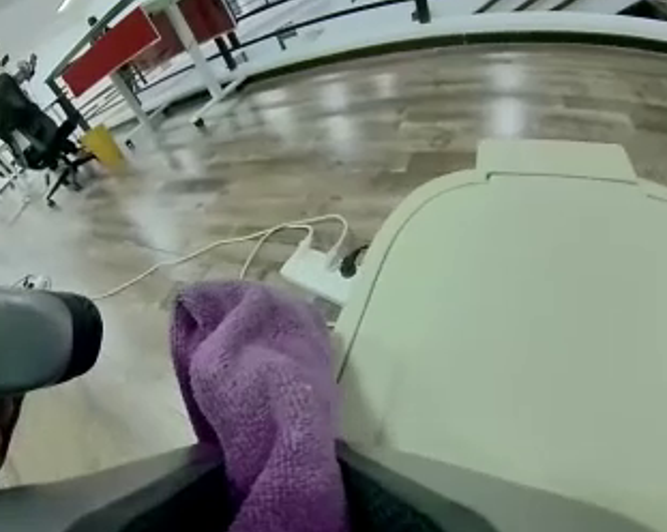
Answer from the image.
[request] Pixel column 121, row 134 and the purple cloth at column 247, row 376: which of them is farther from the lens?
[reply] pixel column 121, row 134
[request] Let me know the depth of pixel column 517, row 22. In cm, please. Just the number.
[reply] 131.7
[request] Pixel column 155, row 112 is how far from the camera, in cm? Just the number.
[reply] 243.0
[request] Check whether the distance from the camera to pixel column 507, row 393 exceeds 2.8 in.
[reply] Yep
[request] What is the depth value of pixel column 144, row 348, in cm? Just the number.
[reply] 73.4
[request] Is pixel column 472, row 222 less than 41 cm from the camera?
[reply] Yep
